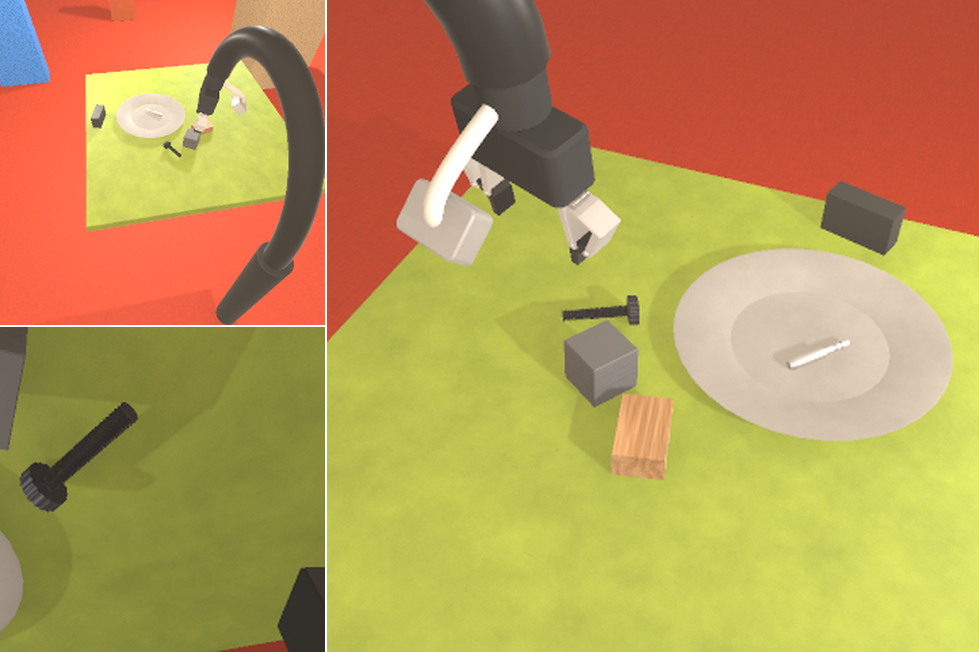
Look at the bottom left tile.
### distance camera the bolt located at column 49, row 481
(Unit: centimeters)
25.7 cm

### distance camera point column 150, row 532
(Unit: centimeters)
33.0 cm

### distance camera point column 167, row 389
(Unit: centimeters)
25.3 cm

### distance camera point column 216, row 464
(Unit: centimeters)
29.6 cm

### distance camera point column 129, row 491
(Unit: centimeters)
29.9 cm

